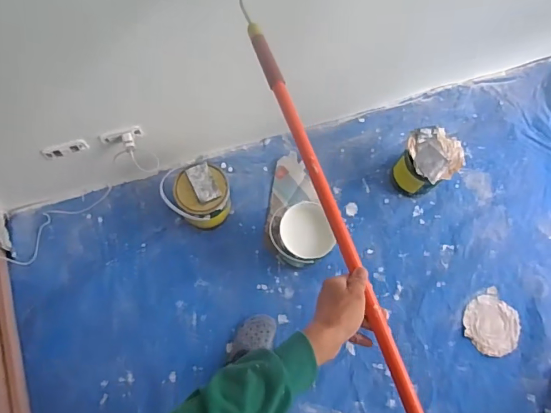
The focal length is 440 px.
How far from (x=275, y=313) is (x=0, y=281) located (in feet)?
2.667

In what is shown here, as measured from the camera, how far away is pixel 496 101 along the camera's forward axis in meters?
1.655

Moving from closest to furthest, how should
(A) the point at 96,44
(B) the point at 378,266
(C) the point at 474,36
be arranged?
(A) the point at 96,44 < (B) the point at 378,266 < (C) the point at 474,36

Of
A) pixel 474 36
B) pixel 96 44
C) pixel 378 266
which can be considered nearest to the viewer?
pixel 96 44

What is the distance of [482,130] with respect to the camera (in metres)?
1.615

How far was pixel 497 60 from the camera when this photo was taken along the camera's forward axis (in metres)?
1.656

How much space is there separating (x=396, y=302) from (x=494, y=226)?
0.453 metres

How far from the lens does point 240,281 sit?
1.394 meters

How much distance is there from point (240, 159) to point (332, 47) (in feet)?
1.642

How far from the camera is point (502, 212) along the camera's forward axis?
1.532 meters

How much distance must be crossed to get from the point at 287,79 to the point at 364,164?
1.311 feet

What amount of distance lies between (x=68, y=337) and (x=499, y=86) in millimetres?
1738

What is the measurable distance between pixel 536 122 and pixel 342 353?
44.44 inches

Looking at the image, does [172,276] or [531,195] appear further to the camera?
[531,195]

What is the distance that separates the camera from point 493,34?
160.9 centimetres

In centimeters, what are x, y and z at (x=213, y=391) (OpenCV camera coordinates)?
(-6.1, 18.0, 42.5)

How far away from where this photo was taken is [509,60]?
1660 millimetres

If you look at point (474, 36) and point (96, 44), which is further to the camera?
point (474, 36)

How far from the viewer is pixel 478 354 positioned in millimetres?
1366

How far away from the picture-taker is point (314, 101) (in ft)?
5.047

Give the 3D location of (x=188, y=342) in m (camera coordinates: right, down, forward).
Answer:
(-0.266, 0.417, 1.336)

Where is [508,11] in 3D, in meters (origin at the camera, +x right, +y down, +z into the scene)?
(0.838, -0.700, 1.570)

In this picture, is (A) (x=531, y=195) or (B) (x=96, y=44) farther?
(A) (x=531, y=195)
